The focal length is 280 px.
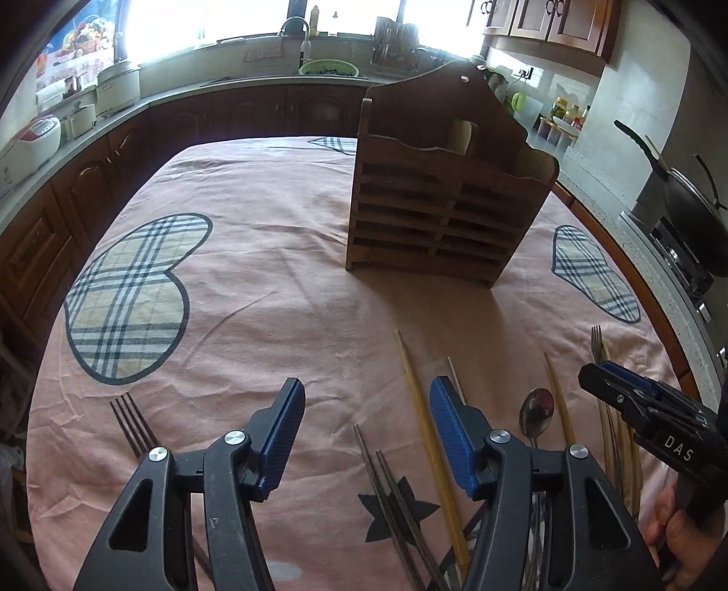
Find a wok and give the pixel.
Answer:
(692,214)

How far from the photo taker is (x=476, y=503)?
0.432 ft

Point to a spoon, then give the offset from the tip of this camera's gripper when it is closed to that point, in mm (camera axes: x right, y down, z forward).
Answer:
[537, 407], offset (118, 33, 31)

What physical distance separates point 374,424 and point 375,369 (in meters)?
0.038

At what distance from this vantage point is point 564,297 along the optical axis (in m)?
0.264

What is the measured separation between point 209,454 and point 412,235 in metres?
0.193

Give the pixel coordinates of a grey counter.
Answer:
[137,109]

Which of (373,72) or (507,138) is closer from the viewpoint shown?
(507,138)

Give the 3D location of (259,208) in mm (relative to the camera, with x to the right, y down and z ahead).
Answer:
(-117, -110, 271)

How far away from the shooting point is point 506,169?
20.1 cm

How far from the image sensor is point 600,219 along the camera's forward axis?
40.2cm

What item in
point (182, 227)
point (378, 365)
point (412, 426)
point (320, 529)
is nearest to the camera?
point (320, 529)

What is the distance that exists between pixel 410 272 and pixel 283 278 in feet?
0.353

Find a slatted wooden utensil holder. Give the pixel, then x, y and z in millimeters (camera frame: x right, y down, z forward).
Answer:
[446, 196], at (55, -80, 179)

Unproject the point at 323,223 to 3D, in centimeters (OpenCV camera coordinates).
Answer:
(-4.4, -8.7, 26.6)

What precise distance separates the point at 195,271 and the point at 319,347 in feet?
0.428

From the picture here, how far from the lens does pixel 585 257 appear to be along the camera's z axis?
32.4 centimetres

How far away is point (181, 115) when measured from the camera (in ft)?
2.754

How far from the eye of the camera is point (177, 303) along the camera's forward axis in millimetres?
183

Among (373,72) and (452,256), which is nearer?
(452,256)

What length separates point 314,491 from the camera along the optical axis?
127 millimetres
